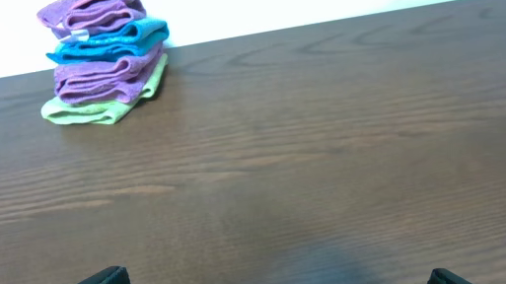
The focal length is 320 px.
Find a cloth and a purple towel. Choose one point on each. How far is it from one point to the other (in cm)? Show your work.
Cloth: pixel (71, 52), depth ≈ 40.0 cm
Purple towel: pixel (91, 81), depth ≈ 39.9 cm
Gap in the image plane ≈ 4.5 cm
Depth gap = 40.0 − 39.9 = 0.1 cm
Distance = √(gap in the image plane² + depth gap²) = √(4.5² + 0.1²) = 4.5 cm
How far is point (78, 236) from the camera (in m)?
0.286
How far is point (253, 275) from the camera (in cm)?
24.6
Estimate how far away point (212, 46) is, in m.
0.555
